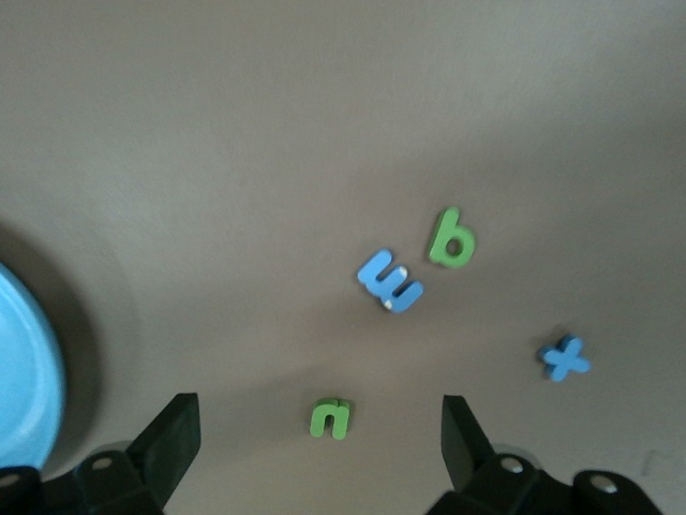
Operator: How far left/right, up/down and in/out from the fingertips is the green letter at [448, 231]? Reply in plain English.
Robot: It needs 2.7 inches right, 2.9 inches up and 3.3 inches forward.
Operator: The blue plate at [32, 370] is on the left or the right of the end effector? Reply in plain English.
Robot: For the blue plate, it's left.
Operator: how far is the blue plate in front of gripper along the direction its pointing
Reply in plain English.
Robot: Looks like 3.5 inches.
